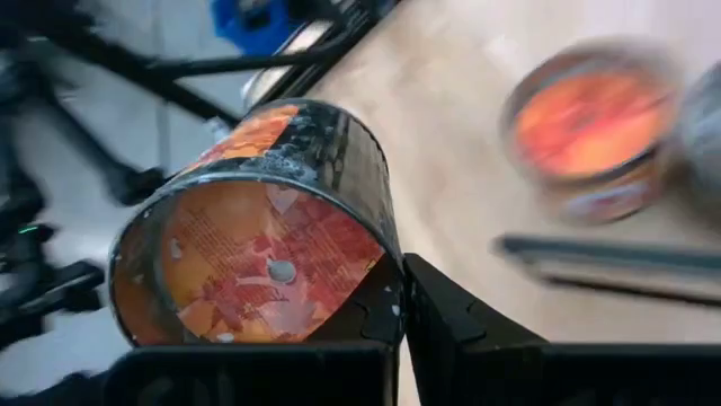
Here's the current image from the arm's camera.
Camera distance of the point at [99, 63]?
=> 53.5 cm
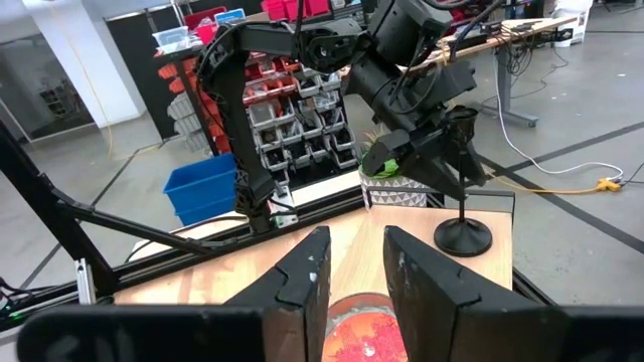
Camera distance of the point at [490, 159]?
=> 246.1 cm
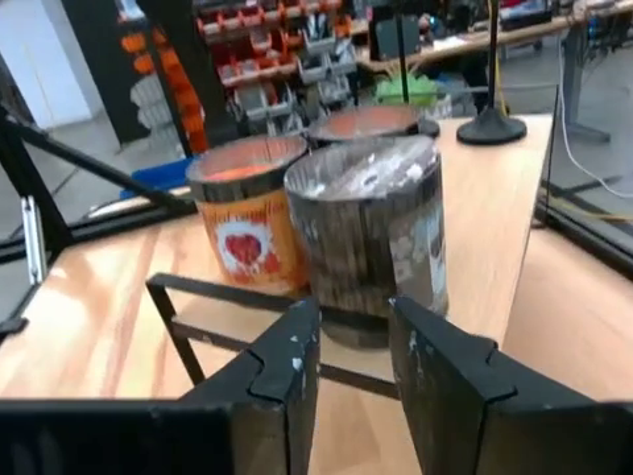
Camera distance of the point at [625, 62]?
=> 411.6 cm
